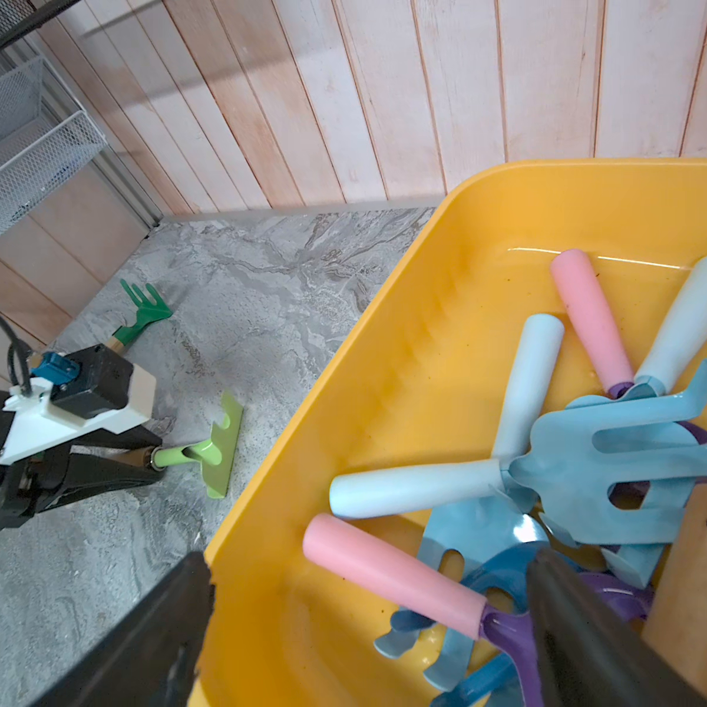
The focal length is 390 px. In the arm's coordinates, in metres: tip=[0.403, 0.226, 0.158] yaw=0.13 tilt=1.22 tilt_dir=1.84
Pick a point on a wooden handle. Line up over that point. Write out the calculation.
Wooden handle: at (691, 622)
Spot straight below the gripper: (473, 653)
Offset right in the image ≈ 0.086 m
Offset up in the image ≈ 0.002 m
Image right, in the arm's axes = (cos(yaw), sin(yaw)) = (cos(0.13), sin(0.13)) = (0.992, 0.130)
Image up, in the arm's axes = (-sin(yaw), cos(yaw)) = (-0.130, 0.992)
Move = offset right × image right + offset up × image up = 0.086 × (0.992, 0.130) + 0.002 × (-0.130, 0.992) = (0.085, 0.013) m
Target = tip + move = (0.403, 0.226) + (0.085, 0.013) = (0.488, 0.239) m
Distance to move = √(0.085² + 0.013²) = 0.086 m
Lined up to begin with (within 0.02 m)? 0.086 ≥ 0.02, so no
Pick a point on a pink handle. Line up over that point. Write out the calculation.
Pink handle: at (342, 548)
Spot straight below the gripper: (473, 653)
Offset right in the image ≈ -0.059 m
Offset up in the image ≈ 0.042 m
Image right, in the arm's axes = (cos(yaw), sin(yaw)) = (cos(0.13), sin(0.13)) = (0.992, 0.130)
Image up, in the arm's axes = (-sin(yaw), cos(yaw)) = (-0.130, 0.992)
Move = offset right × image right + offset up × image up = -0.059 × (0.992, 0.130) + 0.042 × (-0.130, 0.992) = (-0.064, 0.034) m
Target = tip + move = (0.403, 0.226) + (-0.064, 0.034) = (0.339, 0.260) m
Distance to move = √((-0.064)² + 0.034²) = 0.072 m
Lined up to begin with (within 0.02 m)? 0.072 ≥ 0.02, so no
